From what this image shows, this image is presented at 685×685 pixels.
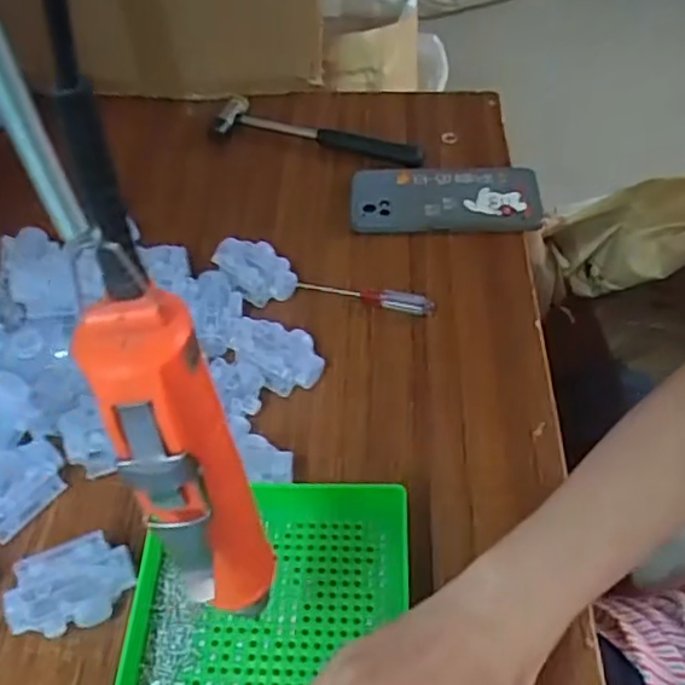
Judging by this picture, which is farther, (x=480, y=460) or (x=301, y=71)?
(x=301, y=71)

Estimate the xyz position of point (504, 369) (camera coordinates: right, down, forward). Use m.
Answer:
(0.117, 0.019, 0.534)

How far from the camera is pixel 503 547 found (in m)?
0.349

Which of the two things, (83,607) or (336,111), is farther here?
(336,111)

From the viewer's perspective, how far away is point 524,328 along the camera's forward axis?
0.553 metres

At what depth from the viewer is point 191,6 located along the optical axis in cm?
78.6

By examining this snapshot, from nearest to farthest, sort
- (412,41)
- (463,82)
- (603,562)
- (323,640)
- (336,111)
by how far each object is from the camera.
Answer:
(603,562) → (323,640) → (336,111) → (412,41) → (463,82)

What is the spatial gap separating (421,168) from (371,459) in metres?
0.290

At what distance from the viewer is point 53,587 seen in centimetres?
41.1

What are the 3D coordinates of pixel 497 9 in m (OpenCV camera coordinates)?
(0.447, -0.965, 2.101)

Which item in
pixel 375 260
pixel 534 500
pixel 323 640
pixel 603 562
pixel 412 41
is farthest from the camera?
pixel 412 41

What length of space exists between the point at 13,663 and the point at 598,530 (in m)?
0.321

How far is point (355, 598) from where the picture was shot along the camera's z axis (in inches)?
16.39

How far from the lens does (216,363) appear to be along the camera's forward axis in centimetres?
50.0

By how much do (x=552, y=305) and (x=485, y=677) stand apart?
57.9 centimetres

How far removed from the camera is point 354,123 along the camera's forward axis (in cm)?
77.3

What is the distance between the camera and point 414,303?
557mm

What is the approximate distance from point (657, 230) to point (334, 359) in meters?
0.420

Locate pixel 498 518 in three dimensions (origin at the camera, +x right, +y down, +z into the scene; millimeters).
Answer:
(96, 109, 457)

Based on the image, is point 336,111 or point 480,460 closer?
point 480,460

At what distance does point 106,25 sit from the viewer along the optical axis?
2.287 feet

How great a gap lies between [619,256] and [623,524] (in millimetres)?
507

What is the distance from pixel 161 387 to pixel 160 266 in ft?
1.264
